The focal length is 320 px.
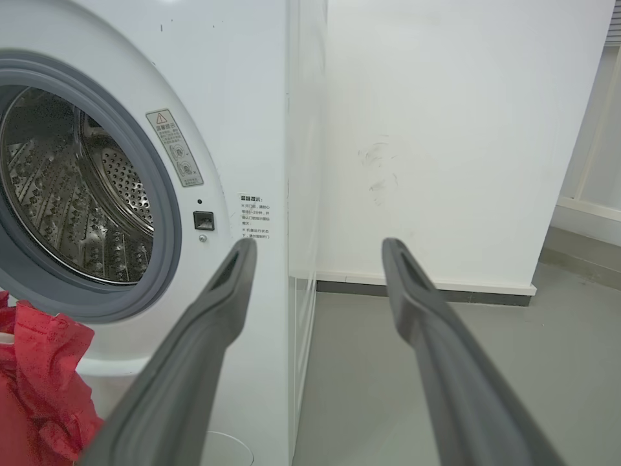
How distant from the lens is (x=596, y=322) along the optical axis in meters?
0.94

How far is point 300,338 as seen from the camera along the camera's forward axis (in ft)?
1.80

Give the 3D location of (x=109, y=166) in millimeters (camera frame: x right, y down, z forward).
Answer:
(-493, -165, 780)

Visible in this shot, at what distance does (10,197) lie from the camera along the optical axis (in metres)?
0.49

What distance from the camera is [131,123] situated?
0.33 meters

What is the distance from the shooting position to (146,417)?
5.8cm

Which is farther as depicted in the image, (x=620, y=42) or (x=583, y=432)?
(x=620, y=42)

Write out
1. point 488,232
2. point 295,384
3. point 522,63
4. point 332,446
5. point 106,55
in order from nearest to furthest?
1. point 106,55
2. point 295,384
3. point 332,446
4. point 522,63
5. point 488,232

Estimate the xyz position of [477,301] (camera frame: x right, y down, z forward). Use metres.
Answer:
(0.544, 0.225, 1.033)

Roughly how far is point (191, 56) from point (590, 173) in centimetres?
155.4

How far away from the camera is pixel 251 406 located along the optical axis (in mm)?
459

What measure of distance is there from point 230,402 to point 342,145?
27.29 inches

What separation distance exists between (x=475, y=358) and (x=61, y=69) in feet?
1.40

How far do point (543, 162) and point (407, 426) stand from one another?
2.494 feet

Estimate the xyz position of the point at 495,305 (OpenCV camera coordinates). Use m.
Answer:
(0.605, 0.238, 1.031)

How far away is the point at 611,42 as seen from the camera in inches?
41.13

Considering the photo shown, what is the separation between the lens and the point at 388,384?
754 mm

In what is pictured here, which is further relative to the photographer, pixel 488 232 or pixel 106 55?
pixel 488 232

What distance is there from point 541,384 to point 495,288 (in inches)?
12.69

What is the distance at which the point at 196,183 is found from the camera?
34.8 cm

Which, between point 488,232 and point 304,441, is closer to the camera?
point 304,441

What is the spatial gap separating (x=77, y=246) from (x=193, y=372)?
0.77 meters

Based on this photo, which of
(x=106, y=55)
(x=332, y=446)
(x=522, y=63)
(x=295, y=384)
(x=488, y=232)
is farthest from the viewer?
(x=488, y=232)
